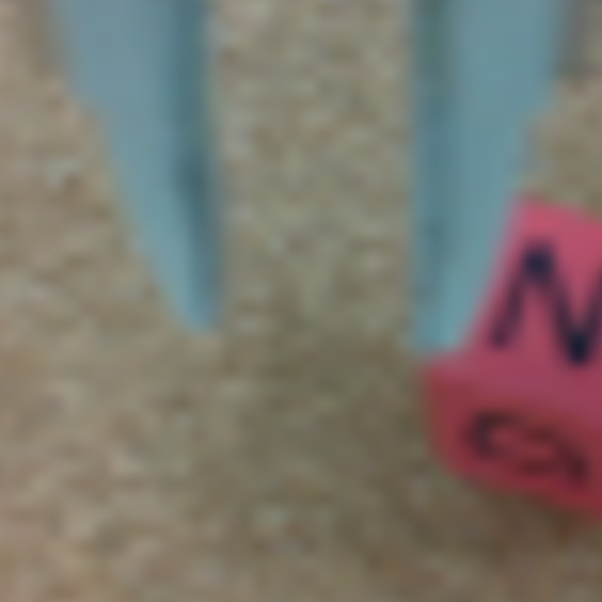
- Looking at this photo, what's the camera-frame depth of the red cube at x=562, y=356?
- 25.0 cm
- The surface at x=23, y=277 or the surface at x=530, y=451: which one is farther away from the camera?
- the surface at x=23, y=277
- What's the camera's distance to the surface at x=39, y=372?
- 30.5 cm
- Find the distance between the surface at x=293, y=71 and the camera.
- 33.2 cm
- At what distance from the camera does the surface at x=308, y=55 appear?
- 33.4 cm
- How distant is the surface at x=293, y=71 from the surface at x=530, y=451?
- 10.5 cm
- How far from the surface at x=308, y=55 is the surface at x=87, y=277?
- 6.4 cm
